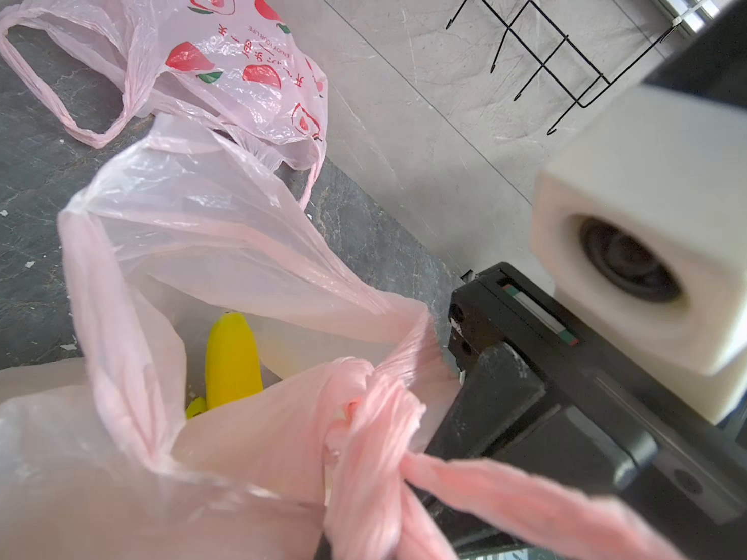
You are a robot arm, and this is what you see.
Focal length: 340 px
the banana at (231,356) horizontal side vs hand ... left
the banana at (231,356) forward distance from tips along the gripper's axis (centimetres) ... 11.5
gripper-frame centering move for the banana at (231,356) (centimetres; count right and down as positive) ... -8.6, 4.7
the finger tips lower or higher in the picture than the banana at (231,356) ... lower
